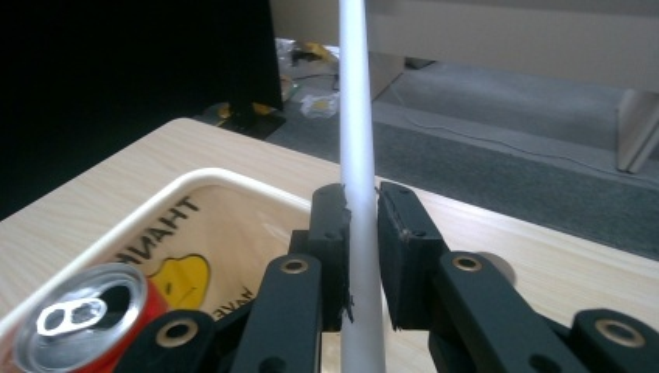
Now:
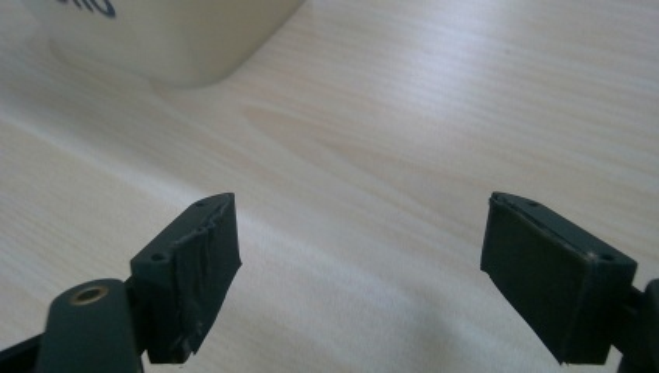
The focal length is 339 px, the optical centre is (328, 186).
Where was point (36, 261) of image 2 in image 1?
out of view
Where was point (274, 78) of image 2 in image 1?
out of view
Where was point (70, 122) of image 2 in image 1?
out of view
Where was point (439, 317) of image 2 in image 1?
out of view
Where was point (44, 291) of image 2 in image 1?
out of view
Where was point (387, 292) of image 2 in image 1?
out of view
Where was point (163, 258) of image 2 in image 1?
on the gripper
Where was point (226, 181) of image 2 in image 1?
out of view
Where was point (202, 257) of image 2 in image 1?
on the gripper
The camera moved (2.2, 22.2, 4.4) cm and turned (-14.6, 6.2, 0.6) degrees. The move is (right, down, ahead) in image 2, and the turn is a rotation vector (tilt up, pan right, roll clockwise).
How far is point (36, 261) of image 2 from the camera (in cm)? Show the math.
Match in image 1: out of view, so can't triangulate
Estimated depth ≈ 13.8 cm
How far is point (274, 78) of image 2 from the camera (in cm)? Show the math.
Match in image 1: out of view, so can't triangulate
Estimated depth ≈ 19.7 cm
